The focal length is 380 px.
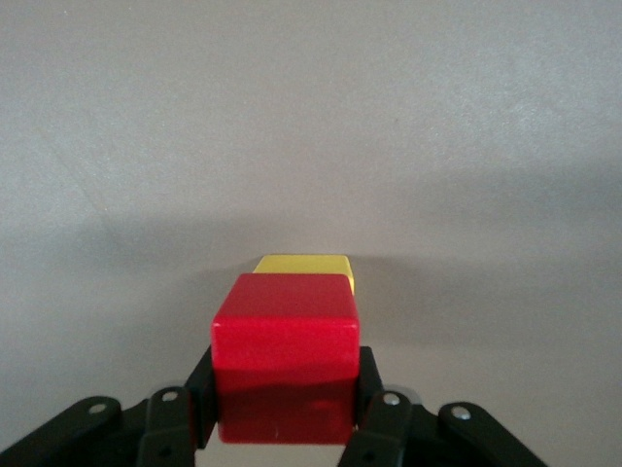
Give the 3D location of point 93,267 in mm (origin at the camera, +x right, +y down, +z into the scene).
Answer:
(-140, 19, 238)

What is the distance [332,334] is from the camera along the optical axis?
0.13 meters

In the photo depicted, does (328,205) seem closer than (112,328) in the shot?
Yes

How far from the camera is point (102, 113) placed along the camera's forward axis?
22.1 cm

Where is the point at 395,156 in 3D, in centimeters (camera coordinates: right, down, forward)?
(4.7, -4.7, 21.6)

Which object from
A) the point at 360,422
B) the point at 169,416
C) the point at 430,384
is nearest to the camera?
the point at 169,416

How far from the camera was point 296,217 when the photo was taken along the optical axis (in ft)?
0.74

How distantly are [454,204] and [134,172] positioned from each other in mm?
191

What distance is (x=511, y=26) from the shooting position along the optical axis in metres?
0.20

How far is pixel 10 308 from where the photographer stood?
0.24 metres

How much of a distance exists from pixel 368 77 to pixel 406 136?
0.129 feet

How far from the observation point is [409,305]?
23.1 cm

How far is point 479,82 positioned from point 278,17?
0.385ft

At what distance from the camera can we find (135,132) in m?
0.22

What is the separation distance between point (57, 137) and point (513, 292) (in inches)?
11.42

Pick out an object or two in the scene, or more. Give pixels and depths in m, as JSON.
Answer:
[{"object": "yellow cube", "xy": [303, 265], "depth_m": 0.209}, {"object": "red block", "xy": [285, 355], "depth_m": 0.128}]

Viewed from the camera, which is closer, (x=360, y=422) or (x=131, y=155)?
(x=360, y=422)

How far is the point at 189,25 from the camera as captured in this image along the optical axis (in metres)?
0.21
